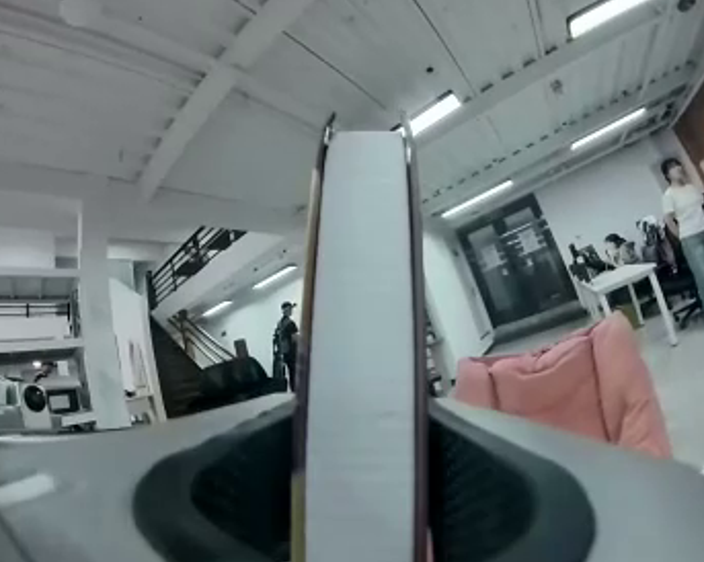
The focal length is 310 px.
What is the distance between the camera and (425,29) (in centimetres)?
178.6

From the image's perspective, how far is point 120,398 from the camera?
1.962m

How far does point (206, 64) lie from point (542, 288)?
5251mm

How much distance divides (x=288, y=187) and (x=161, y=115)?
1.739 meters

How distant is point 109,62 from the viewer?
51.81 inches

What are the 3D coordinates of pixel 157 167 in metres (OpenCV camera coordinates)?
(-1.624, -0.905, 2.223)

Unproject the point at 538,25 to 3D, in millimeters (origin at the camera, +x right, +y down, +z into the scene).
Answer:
(1580, -2136, 1839)

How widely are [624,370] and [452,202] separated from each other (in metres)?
4.492

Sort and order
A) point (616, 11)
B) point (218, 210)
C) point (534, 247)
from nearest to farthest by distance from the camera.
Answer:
point (616, 11) < point (218, 210) < point (534, 247)

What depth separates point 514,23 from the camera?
181.0 centimetres

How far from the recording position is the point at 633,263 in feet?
10.521

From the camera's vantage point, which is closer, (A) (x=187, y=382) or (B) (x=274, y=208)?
(B) (x=274, y=208)

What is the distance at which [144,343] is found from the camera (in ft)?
13.198

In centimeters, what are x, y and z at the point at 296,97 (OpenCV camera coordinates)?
(-45.1, -143.4, 216.4)

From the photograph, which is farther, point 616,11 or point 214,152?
point 214,152

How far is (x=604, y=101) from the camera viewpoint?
10.472 feet

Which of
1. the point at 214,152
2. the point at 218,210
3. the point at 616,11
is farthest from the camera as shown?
the point at 218,210

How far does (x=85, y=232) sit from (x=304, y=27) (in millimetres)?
2239

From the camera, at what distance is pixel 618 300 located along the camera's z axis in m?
3.148

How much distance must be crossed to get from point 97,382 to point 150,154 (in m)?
1.822

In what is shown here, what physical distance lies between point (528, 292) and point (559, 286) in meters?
0.515

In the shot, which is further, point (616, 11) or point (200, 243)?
point (200, 243)

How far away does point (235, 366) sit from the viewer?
1.611m
